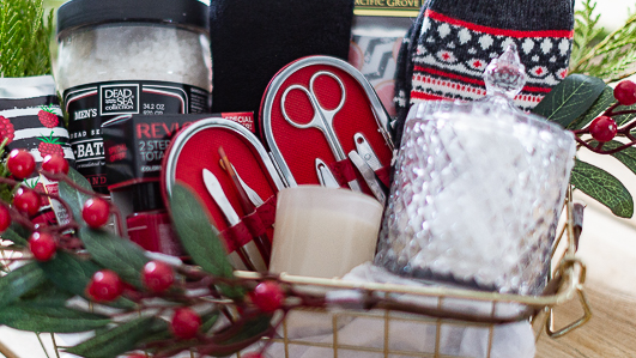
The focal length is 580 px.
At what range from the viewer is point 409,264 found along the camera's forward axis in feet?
1.36

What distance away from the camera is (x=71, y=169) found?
40 cm

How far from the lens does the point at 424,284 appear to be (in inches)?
15.6

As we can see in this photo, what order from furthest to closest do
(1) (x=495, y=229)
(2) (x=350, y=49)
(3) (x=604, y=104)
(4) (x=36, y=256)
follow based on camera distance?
(2) (x=350, y=49), (3) (x=604, y=104), (1) (x=495, y=229), (4) (x=36, y=256)

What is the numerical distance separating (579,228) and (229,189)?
26cm

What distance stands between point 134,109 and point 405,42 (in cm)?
27

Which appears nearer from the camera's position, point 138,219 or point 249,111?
point 138,219

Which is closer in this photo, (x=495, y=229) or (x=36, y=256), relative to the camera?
(x=36, y=256)

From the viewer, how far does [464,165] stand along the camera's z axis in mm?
401

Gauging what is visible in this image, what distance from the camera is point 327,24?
566mm

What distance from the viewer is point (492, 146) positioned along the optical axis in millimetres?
397

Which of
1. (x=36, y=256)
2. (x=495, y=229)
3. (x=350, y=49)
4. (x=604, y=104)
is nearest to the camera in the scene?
(x=36, y=256)

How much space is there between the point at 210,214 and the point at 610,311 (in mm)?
356

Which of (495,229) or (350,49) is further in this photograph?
(350,49)

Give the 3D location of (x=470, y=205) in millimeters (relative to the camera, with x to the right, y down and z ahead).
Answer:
(101, 18, 394)

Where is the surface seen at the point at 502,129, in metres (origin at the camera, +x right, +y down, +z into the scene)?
(0.12, -0.03, 0.40)

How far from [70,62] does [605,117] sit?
0.46m

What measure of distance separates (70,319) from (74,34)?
312 mm

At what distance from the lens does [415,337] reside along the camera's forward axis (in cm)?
37

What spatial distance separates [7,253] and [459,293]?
1.34ft

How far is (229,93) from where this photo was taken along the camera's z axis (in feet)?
1.82

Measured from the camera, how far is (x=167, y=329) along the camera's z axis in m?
0.33

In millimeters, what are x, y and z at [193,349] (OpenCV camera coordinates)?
(-69, 94, 314)
